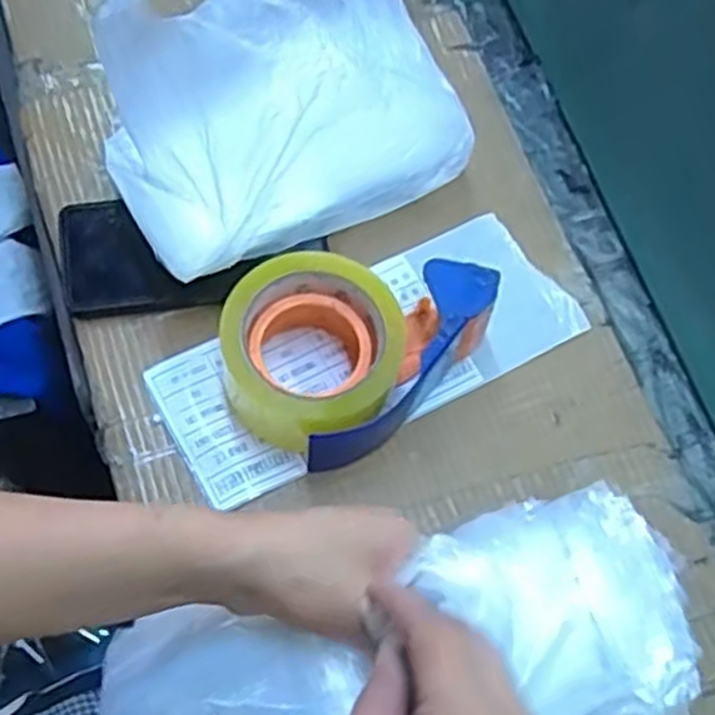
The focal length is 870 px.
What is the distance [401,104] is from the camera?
0.539 metres

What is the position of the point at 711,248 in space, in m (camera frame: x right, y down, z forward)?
(0.263, -0.078, 0.677)

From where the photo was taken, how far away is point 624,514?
430 millimetres

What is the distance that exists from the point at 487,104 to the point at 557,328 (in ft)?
0.599

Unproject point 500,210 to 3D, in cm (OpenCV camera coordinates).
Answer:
(9.4, -9.5, 60.3)

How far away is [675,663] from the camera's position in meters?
0.386

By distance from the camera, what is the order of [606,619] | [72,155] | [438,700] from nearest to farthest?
[438,700] < [606,619] < [72,155]

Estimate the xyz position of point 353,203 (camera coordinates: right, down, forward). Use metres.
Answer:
(-0.003, -0.092, 0.548)

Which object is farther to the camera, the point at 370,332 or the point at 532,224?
the point at 532,224

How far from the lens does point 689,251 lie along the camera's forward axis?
67.4 cm

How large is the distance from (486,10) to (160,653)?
51.8cm

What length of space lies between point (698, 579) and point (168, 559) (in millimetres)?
314

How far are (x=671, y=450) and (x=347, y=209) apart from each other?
0.246 meters

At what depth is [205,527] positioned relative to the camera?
361 mm

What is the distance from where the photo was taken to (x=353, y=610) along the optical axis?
0.359 metres

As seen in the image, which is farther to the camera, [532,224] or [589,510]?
[532,224]

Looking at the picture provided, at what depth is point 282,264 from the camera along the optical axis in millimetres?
503

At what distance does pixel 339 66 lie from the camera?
471 mm

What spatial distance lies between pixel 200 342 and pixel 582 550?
0.841 feet

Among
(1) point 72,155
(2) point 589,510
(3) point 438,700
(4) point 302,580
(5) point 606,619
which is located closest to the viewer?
(3) point 438,700

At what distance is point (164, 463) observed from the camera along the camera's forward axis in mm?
503

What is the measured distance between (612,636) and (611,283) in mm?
264
